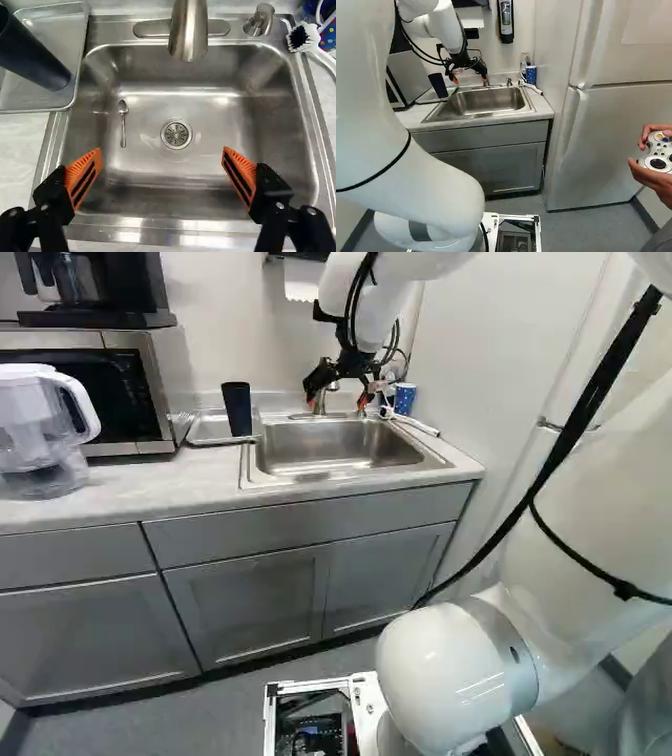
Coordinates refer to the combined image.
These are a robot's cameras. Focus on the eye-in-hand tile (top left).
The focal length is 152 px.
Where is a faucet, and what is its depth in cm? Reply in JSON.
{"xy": [190, 20], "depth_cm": 17.9}
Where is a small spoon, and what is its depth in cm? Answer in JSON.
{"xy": [122, 123], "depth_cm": 56.2}
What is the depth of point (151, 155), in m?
0.53
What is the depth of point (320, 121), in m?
0.33
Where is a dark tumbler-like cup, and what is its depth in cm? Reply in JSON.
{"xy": [31, 55], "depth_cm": 26.9}
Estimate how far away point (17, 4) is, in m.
0.43
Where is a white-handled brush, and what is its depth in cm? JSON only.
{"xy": [332, 68], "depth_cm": 35.0}
